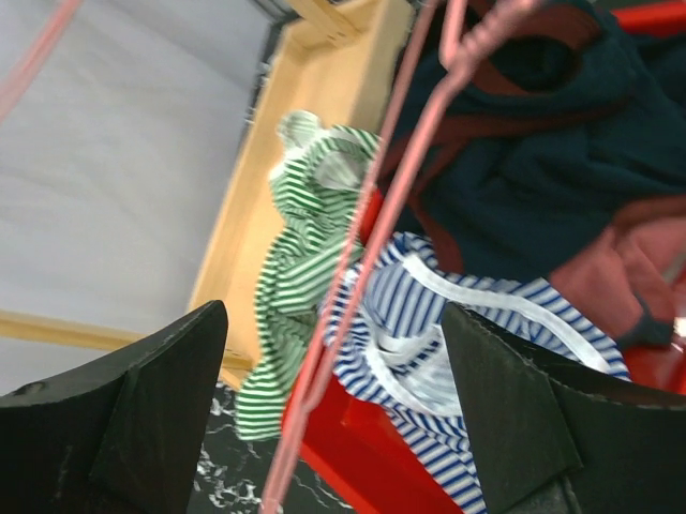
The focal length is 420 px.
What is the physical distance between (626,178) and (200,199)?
0.656m

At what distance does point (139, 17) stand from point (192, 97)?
141 mm

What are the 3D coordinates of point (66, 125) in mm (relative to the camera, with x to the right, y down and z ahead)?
(-396, -193, 590)

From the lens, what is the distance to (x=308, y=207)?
19.50 inches

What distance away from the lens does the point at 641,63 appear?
265 millimetres

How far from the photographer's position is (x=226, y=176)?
78.8 centimetres

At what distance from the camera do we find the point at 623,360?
0.891 ft

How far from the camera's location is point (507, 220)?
0.901ft

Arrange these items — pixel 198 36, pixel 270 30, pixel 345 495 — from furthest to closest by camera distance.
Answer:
pixel 270 30 → pixel 198 36 → pixel 345 495

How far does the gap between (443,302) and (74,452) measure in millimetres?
269

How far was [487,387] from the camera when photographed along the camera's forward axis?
0.111 m

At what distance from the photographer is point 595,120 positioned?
25.4cm

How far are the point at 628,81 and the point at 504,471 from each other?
0.844ft

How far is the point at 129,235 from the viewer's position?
2.114 ft

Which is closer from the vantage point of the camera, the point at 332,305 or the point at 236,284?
the point at 332,305

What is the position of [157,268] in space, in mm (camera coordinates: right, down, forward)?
(-304, 12, 675)

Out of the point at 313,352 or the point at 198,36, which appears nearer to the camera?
the point at 313,352
